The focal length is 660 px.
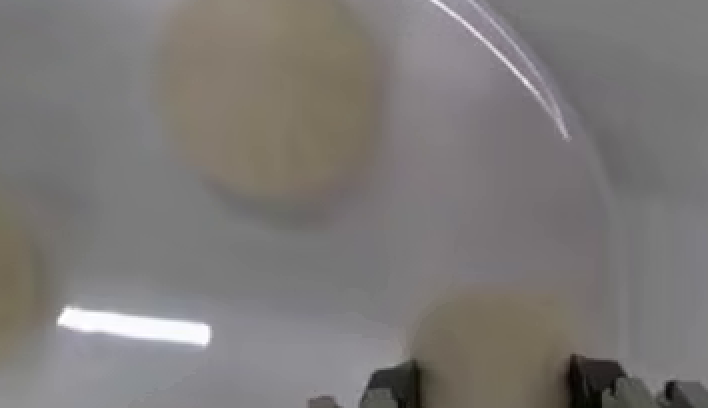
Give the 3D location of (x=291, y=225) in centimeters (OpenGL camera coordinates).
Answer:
(-2.3, -0.8, -26.7)

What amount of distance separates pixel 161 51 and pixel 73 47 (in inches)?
1.29

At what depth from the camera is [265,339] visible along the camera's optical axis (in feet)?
0.88

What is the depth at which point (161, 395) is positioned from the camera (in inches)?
10.53

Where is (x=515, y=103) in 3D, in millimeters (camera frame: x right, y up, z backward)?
(66, 41, -263)

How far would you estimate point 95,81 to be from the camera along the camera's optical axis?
271mm

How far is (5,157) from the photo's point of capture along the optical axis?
0.894 feet

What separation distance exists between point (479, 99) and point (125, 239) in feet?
0.49

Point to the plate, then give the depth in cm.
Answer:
(479, 29), 26.5 cm

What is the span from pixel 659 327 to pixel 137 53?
24.3 cm

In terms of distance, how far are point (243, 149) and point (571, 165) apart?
0.430 ft

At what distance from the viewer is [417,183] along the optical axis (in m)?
0.26

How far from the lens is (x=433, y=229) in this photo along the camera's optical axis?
26.2 centimetres

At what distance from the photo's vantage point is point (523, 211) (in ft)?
0.85

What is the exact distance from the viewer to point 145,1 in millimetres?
269
